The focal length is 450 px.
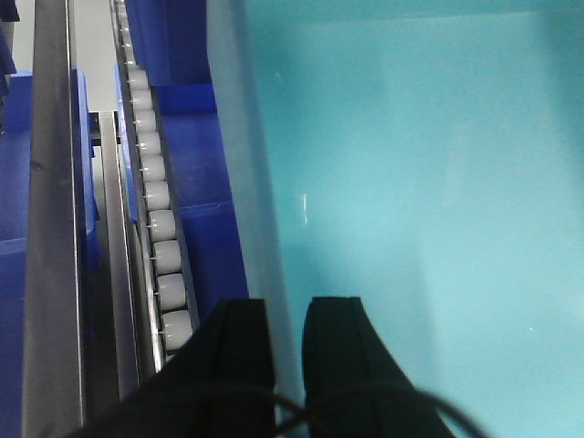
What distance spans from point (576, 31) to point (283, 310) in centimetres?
21.4

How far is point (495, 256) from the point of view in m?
0.208

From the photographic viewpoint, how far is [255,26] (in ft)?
0.707

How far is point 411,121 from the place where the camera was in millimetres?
211

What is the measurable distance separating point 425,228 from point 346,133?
0.058 meters

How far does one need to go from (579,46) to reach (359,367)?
0.221 meters

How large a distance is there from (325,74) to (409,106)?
0.042 m

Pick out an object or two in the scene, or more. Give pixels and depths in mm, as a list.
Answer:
- pale bin [410,182]: 211 mm

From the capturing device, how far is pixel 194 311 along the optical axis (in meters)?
0.397

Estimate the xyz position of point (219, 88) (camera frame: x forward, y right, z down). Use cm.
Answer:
(16.5, -2.3, -4.1)

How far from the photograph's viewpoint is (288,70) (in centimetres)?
21.8

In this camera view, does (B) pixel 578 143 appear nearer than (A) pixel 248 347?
No

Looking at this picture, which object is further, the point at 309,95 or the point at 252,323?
the point at 309,95

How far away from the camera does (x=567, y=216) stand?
215mm

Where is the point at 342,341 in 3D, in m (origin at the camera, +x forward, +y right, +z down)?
(0.089, 0.012, 0.028)

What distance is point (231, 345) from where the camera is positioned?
0.088 m

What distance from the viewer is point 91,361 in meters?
0.327
